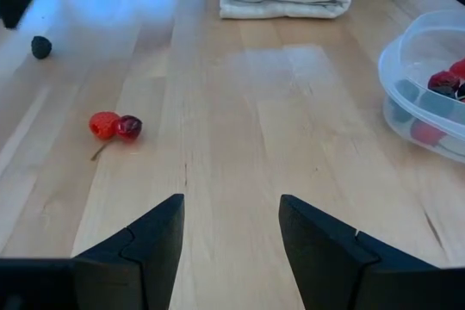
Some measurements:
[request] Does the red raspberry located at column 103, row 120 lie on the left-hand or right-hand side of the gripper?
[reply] Left
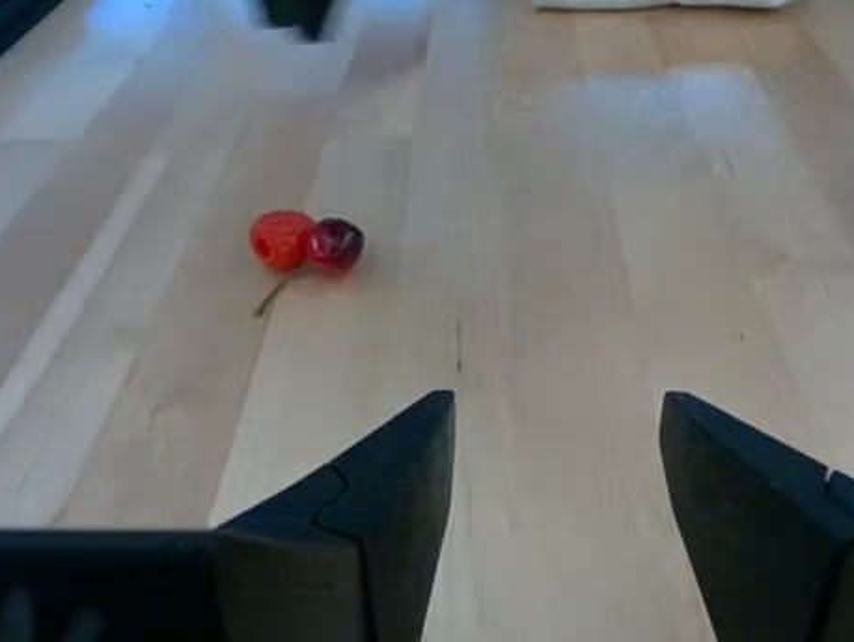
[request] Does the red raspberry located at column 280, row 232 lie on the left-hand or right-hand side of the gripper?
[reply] Left
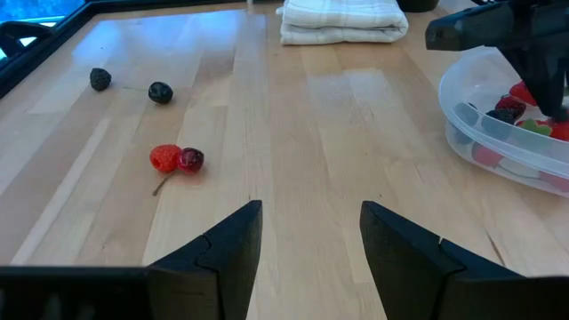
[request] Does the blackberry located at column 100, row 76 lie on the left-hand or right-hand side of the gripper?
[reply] Left
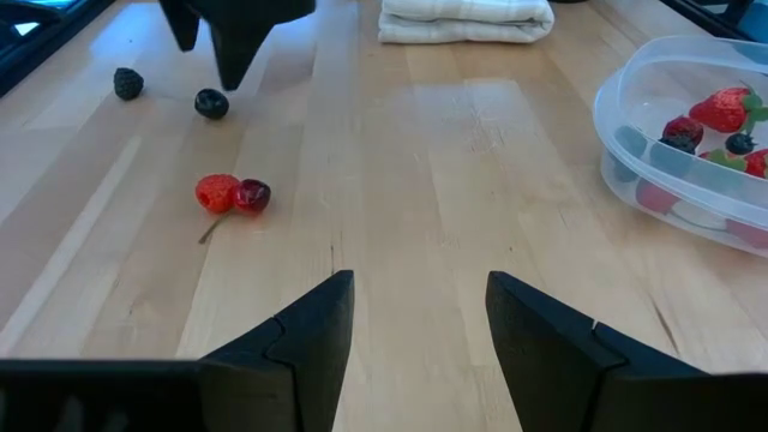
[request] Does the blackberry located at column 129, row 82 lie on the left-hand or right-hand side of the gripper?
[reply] Left
